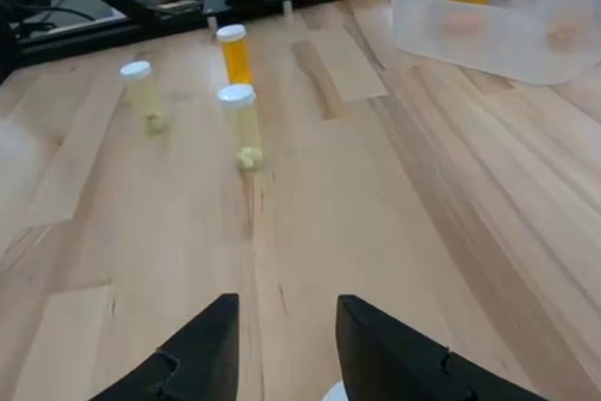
range to the bottle located at [235, 96] from gripper tips	23.8 cm
pre-approach gripper alignment for the ribbed white cap located at [135, 69]	Left: 11.2 cm and up: 4.9 cm
the ribbed white cap located at [135, 69] offset from the gripper tips along pointing direction	32.4 cm
